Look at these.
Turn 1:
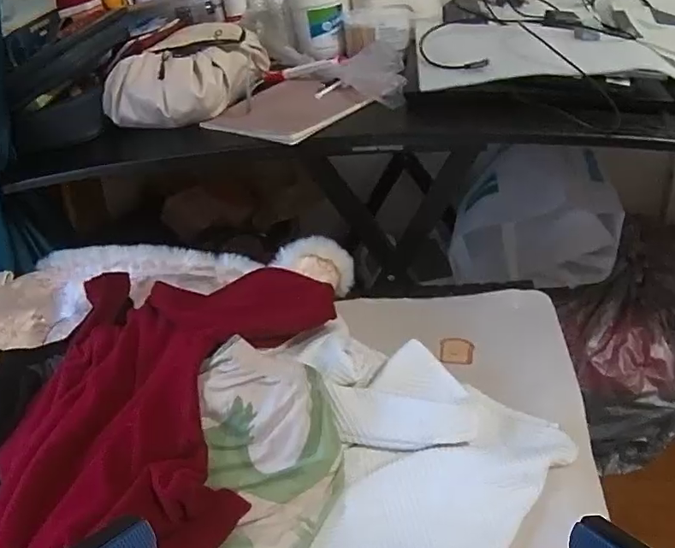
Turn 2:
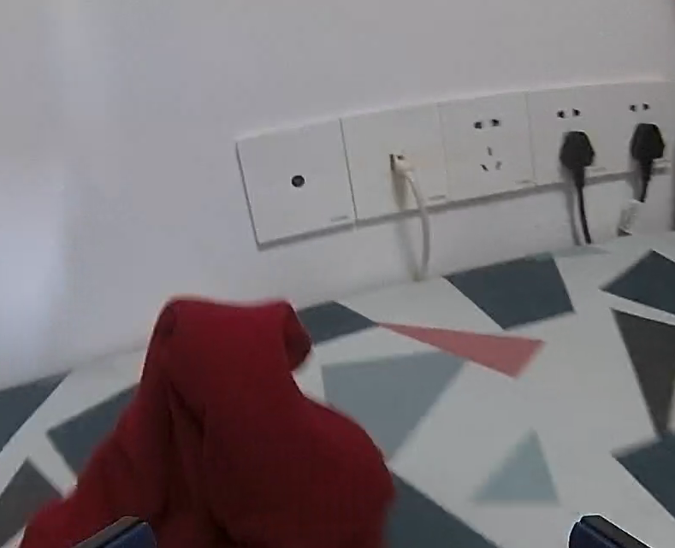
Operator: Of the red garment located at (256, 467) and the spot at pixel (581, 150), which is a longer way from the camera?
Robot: The spot at pixel (581, 150)
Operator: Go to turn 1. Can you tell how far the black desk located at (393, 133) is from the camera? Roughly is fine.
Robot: 763 mm
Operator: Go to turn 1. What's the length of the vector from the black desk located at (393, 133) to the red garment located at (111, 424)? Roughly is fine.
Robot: 459 mm
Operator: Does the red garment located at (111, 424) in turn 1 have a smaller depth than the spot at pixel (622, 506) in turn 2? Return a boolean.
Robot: False
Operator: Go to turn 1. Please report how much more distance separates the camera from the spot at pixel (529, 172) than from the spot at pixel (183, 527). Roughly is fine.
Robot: 622 mm
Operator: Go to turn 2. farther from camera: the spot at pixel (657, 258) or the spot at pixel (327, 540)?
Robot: The spot at pixel (657, 258)
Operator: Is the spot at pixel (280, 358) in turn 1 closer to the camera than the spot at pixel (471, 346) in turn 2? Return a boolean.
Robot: False
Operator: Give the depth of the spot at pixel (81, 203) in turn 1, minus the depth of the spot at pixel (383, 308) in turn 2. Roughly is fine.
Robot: 600 mm
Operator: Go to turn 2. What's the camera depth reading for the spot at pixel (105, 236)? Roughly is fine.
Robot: 513 mm
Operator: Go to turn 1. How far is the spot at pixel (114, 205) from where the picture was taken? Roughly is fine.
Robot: 1252 mm
